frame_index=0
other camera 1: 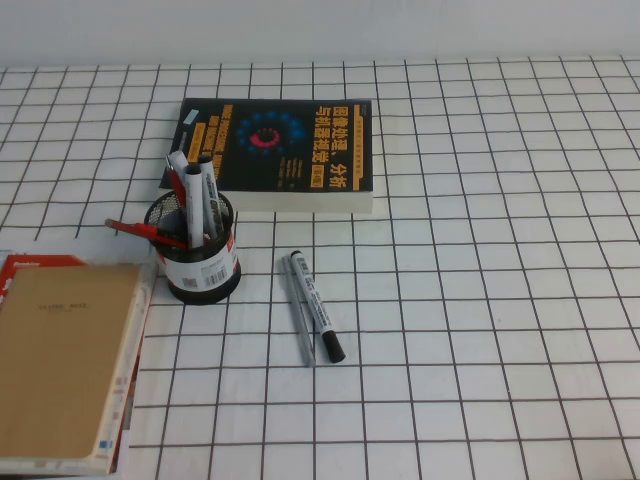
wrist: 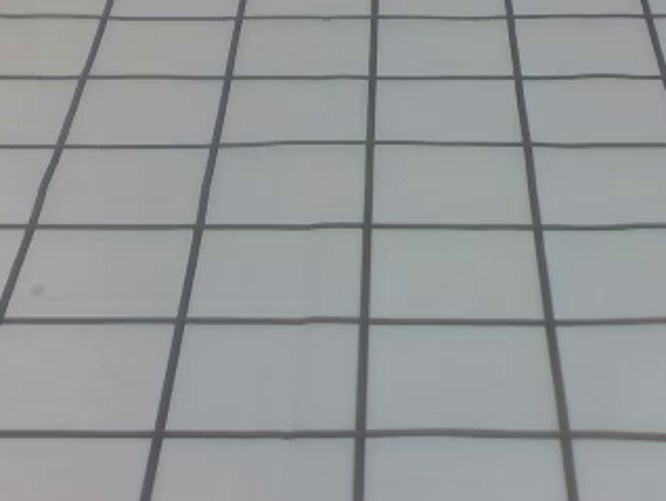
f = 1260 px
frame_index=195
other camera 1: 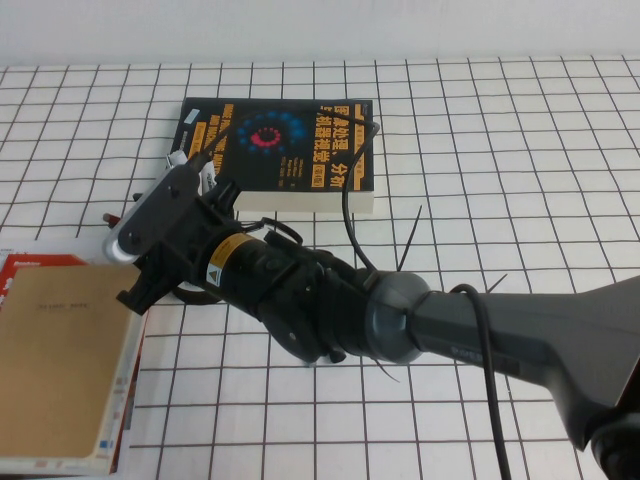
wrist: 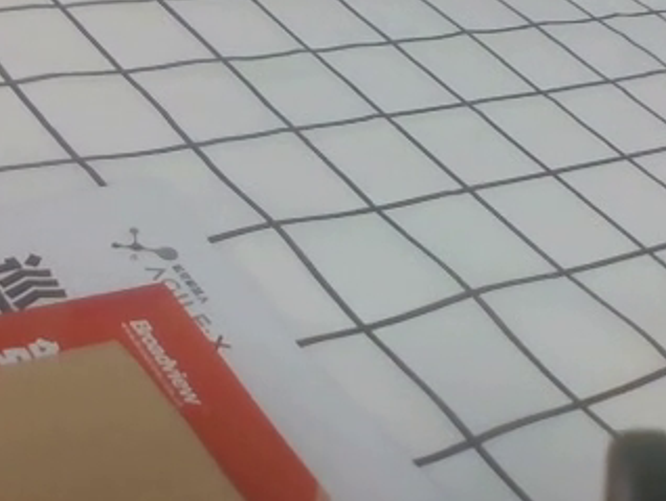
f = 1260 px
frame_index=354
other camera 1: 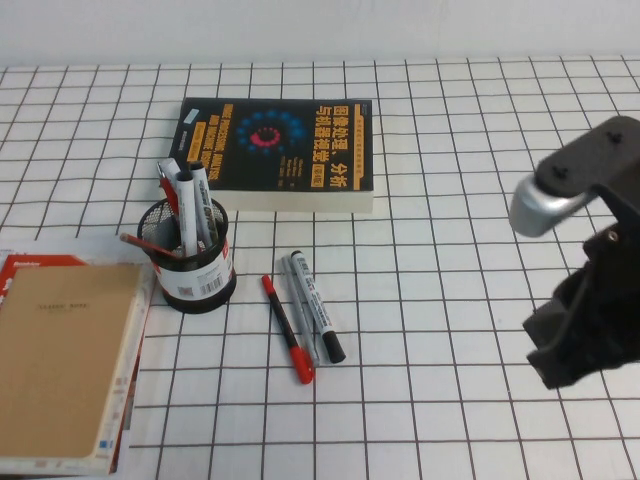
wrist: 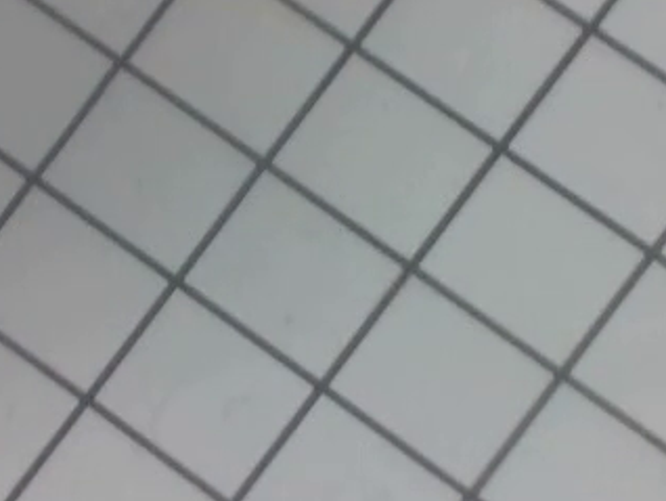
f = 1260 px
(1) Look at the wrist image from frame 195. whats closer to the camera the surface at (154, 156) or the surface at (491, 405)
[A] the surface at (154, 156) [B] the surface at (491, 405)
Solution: [B] the surface at (491, 405)
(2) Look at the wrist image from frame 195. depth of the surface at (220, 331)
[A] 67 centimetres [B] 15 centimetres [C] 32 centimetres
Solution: [C] 32 centimetres
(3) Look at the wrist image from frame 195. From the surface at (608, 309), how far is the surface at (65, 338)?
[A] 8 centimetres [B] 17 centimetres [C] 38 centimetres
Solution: [B] 17 centimetres
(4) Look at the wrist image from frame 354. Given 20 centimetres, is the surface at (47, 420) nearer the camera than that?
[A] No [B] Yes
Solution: [A] No
